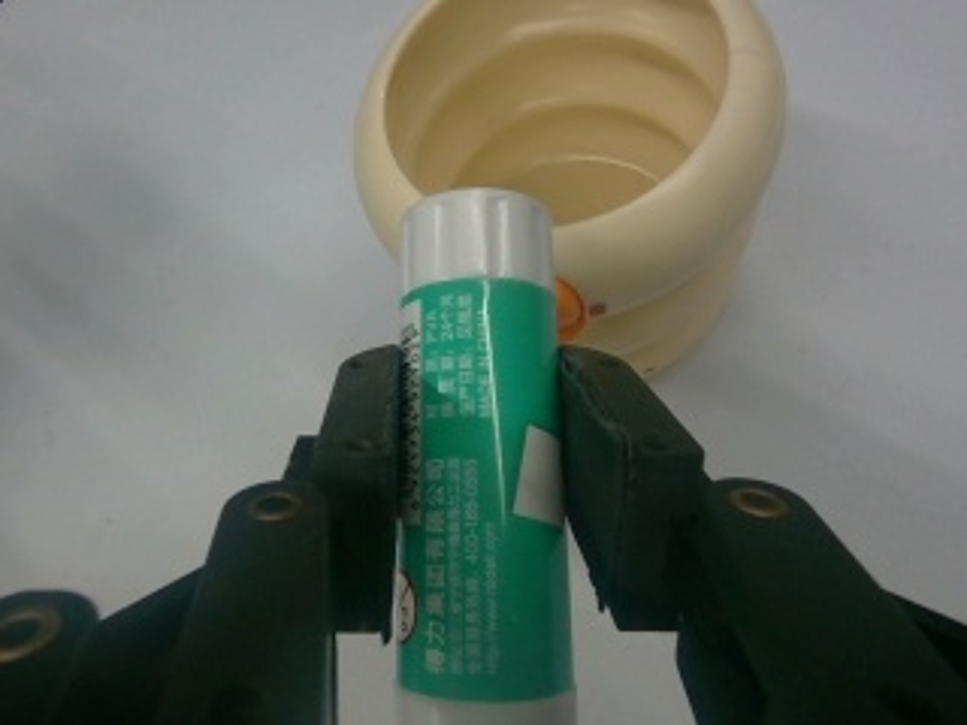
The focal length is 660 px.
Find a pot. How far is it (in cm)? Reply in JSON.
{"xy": [575, 155], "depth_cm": 24.3}
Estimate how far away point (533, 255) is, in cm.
9.5
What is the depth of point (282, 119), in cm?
30.5
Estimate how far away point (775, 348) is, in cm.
21.1
